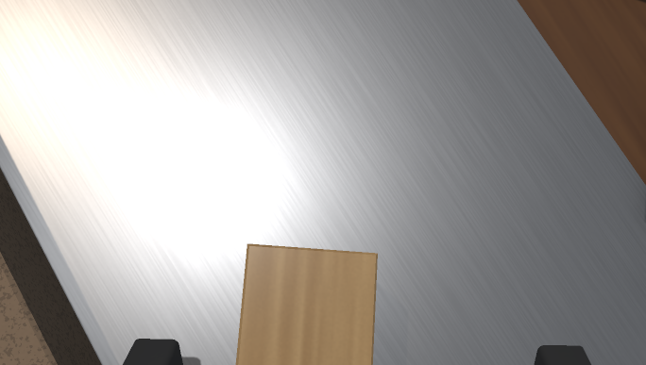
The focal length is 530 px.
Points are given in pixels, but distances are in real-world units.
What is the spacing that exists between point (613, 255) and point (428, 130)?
68mm

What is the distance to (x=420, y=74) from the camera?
0.521 ft

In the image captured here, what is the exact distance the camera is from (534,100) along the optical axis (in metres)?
0.162

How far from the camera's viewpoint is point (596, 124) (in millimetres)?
164

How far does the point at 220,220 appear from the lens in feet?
0.466

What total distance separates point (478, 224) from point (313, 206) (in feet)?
0.159

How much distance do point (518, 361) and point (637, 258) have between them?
50 millimetres

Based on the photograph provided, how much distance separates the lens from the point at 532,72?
0.539 ft

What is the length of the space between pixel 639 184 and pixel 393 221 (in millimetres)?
81

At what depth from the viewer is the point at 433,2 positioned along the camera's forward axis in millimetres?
164

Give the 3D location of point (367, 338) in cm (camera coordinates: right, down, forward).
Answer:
(1.0, 3.3, 11.3)

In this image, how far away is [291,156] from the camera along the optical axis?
0.486 ft

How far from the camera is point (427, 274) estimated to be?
14.6 centimetres

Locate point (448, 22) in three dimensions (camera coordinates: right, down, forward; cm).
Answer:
(3.9, -5.0, 16.4)

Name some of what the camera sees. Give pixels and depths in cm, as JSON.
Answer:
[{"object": "block", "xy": [305, 333], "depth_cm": 11.1}]
